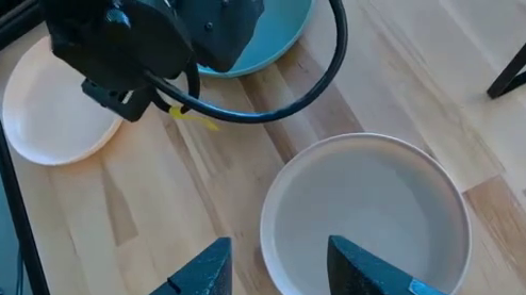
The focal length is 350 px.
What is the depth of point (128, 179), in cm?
41.0
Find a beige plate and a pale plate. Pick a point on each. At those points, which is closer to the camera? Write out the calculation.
Beige plate: pixel (59, 127), depth ≈ 44.7 cm
Pale plate: pixel (362, 190), depth ≈ 34.2 cm
Compare the depths: 34.2 < 44.7
Answer: pale plate
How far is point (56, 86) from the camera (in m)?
0.462
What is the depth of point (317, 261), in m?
0.340
